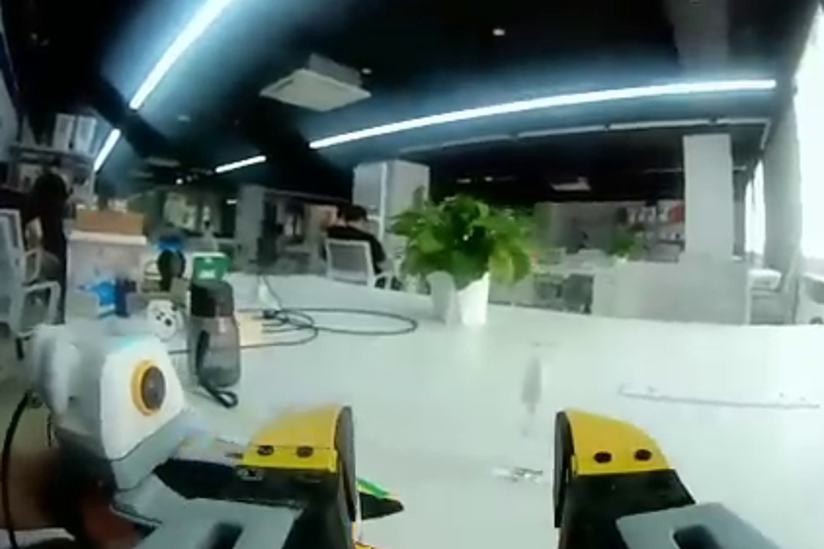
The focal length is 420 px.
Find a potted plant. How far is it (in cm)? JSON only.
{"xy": [463, 241], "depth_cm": 92.8}
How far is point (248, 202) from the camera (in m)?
5.063
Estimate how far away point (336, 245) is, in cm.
344.8
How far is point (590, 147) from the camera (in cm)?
516.8
